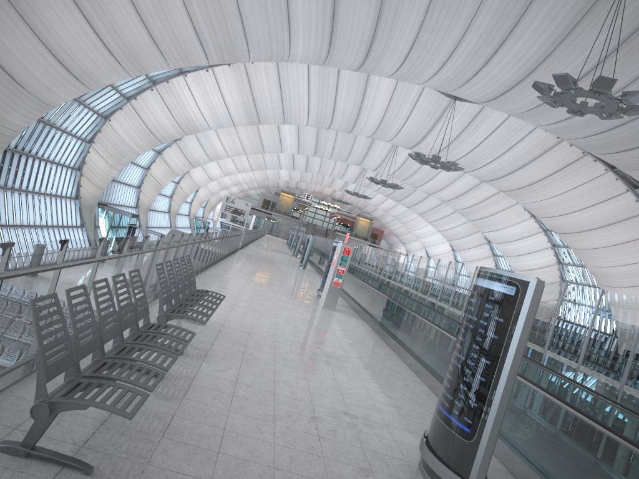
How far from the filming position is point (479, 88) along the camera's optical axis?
29194 millimetres

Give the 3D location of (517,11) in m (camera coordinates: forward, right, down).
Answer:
(22.93, 8.21, -9.45)

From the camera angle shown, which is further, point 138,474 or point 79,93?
point 79,93

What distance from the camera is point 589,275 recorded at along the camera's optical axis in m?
57.0

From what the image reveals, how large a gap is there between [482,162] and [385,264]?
26536 millimetres

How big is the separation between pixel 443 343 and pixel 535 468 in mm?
3557

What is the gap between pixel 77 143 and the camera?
40.1 m

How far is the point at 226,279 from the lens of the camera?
1444 cm

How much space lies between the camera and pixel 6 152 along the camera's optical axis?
31.6 meters

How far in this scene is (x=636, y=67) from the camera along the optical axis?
23.9 metres

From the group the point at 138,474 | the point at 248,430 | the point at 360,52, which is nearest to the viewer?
the point at 138,474

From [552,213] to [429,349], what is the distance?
4216 centimetres

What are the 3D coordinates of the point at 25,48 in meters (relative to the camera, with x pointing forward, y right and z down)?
(23.84, -12.67, -8.21)

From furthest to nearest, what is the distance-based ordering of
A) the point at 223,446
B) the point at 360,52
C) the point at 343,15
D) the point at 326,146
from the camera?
the point at 326,146 → the point at 360,52 → the point at 343,15 → the point at 223,446

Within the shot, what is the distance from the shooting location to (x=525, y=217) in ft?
199

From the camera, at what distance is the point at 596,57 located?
24.0 metres

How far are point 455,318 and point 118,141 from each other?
3652cm

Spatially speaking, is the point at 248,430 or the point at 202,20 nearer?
the point at 248,430

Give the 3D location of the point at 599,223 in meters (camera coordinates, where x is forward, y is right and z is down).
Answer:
(44.64, 22.63, -1.28)

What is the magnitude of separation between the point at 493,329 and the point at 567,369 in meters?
4.40

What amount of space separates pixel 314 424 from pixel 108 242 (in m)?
2.79

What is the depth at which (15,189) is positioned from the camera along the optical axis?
3314 cm

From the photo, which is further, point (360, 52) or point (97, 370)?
point (360, 52)
